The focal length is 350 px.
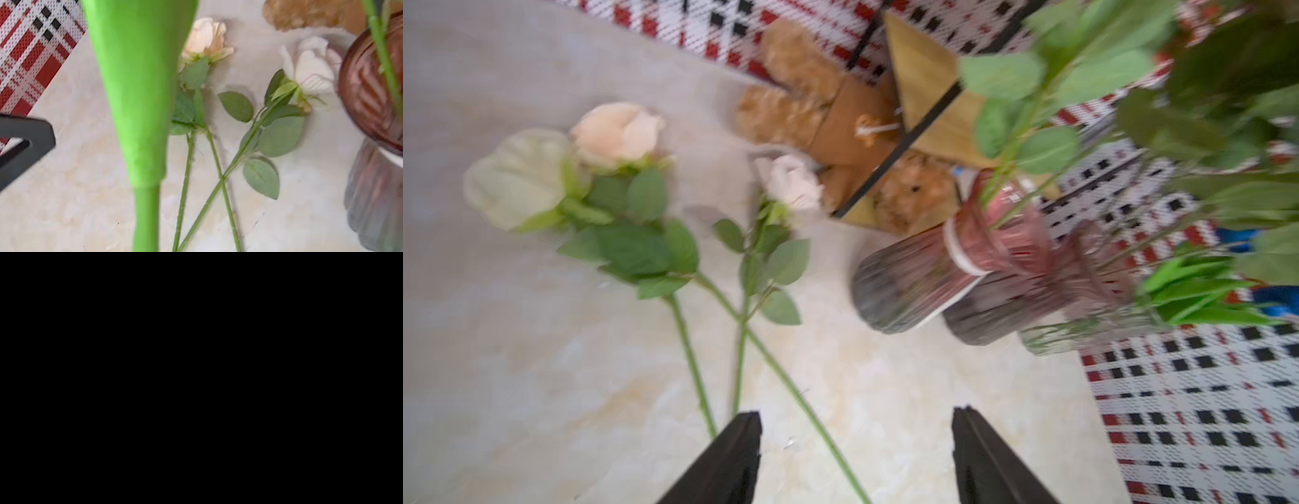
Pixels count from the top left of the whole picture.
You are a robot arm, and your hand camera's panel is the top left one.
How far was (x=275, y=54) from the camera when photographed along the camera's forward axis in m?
0.53

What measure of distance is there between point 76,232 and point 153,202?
1.599ft

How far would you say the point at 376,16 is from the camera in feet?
0.73

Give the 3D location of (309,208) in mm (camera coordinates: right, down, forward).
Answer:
(114, 84, 416)

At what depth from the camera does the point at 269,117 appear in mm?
477

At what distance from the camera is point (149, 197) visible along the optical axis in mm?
63

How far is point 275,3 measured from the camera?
0.46 meters

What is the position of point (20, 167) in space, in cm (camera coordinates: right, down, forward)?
(-11.2, 2.4, 20.2)

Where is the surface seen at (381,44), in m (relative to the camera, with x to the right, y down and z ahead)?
(0.105, -0.045, 0.233)

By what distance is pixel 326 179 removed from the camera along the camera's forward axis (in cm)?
42.5

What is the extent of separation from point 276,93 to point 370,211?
19.4 cm

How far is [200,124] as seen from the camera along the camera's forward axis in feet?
1.64

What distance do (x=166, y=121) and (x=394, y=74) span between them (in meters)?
0.22

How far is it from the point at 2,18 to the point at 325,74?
0.59 metres

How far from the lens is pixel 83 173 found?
547 millimetres

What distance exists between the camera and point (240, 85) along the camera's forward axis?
52.9 centimetres

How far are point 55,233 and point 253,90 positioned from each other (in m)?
0.35
